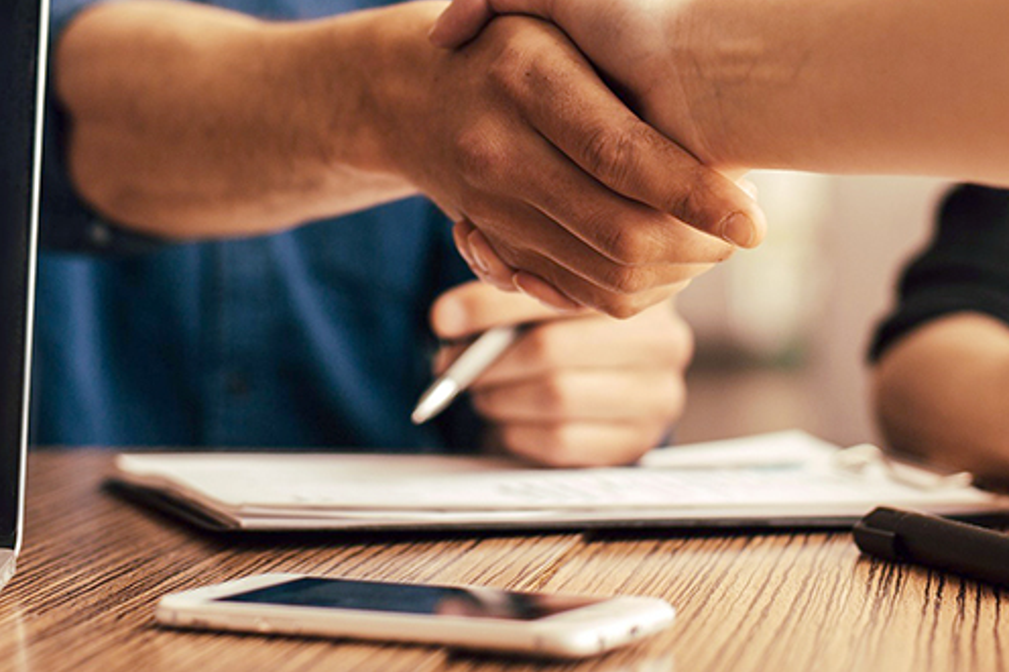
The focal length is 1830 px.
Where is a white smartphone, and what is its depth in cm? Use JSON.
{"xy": [418, 613], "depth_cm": 50.4}
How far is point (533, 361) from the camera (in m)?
0.809
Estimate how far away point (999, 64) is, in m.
0.486
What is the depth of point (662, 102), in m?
0.659
